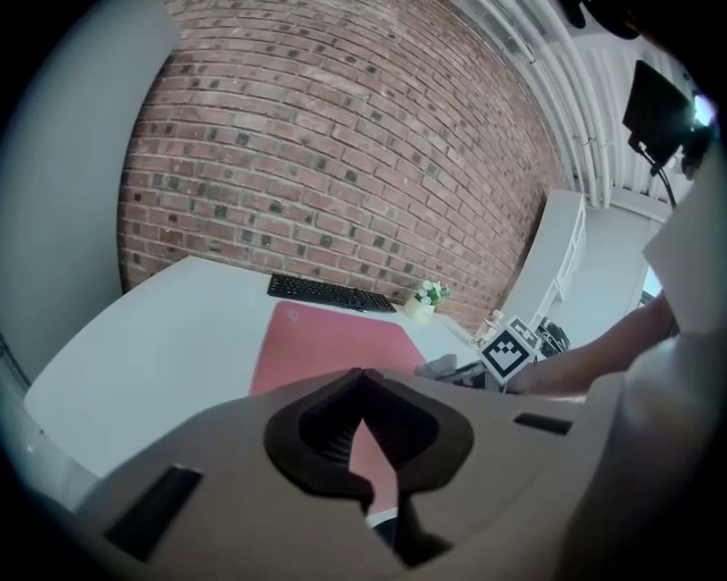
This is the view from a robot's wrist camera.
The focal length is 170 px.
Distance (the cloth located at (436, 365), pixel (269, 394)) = 32 cm.
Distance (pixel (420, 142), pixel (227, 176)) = 67 cm.
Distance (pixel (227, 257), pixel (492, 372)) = 74 cm.
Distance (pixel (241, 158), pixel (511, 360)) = 77 cm.
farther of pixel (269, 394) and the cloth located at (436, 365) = The cloth located at (436, 365).
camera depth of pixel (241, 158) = 37 cm.
